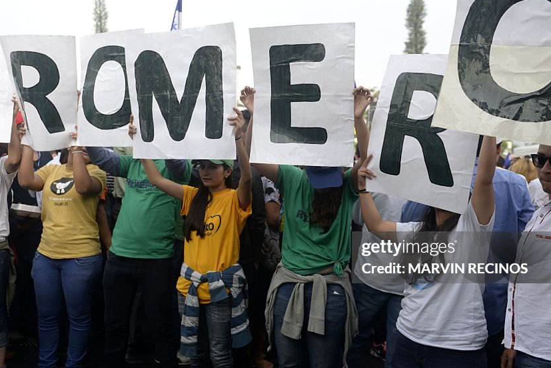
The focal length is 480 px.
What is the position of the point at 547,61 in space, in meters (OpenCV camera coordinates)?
(1.18, -0.53, 2.07)

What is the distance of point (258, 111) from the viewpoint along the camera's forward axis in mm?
2910

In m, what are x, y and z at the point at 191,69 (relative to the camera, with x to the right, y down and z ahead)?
(-0.54, -0.74, 3.09)

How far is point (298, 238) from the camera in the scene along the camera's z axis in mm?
3009

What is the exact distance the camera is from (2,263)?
3.94 m

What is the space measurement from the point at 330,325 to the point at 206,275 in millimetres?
878

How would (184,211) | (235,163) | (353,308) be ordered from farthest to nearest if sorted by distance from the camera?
(235,163)
(184,211)
(353,308)

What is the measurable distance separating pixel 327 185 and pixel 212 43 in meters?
1.15

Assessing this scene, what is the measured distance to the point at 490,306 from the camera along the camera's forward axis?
2978 millimetres

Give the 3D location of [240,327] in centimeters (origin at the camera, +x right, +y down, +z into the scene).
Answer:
(-23, 94, 318)

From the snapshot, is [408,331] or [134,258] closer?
[408,331]

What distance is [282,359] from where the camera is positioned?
114 inches

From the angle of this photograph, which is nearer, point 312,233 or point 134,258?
point 312,233

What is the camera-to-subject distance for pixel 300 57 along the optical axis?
9.13 ft

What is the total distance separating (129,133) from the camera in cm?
329

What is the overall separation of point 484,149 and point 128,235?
2.54 meters

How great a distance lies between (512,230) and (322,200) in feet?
3.74

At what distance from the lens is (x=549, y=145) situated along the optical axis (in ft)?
6.87

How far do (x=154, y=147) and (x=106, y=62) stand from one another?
0.75m

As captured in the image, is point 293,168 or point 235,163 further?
point 235,163

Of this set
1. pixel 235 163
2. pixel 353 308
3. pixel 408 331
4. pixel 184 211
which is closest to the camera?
pixel 408 331

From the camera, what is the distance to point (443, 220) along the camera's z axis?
2449 millimetres

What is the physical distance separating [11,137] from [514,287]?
11.9 ft
